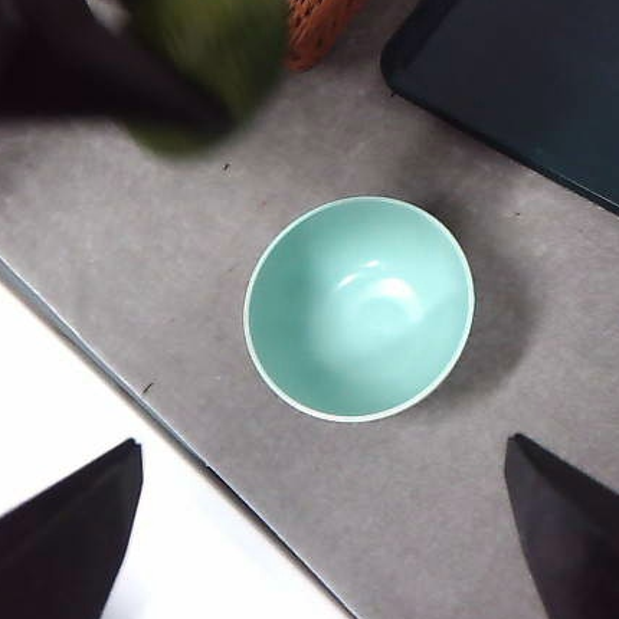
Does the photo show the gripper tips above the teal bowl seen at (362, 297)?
no
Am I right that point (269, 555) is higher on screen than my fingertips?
no
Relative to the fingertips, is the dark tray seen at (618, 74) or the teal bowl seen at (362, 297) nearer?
teal bowl
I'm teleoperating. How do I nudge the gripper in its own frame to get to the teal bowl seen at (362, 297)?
right 2.2 cm / down 6.3 cm / forward 25.1 cm
